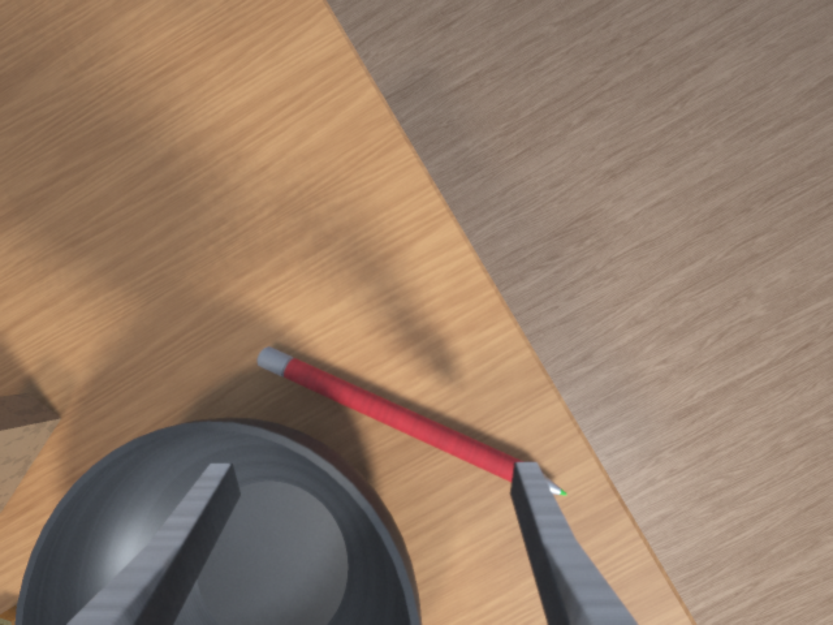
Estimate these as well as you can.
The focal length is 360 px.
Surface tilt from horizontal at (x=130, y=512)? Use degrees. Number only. 46
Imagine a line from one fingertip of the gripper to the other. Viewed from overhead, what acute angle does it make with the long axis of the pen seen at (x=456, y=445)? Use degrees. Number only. 23
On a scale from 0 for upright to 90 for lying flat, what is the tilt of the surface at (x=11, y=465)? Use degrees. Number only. 0
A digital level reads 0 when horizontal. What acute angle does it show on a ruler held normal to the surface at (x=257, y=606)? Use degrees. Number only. 90
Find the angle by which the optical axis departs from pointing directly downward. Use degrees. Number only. 7
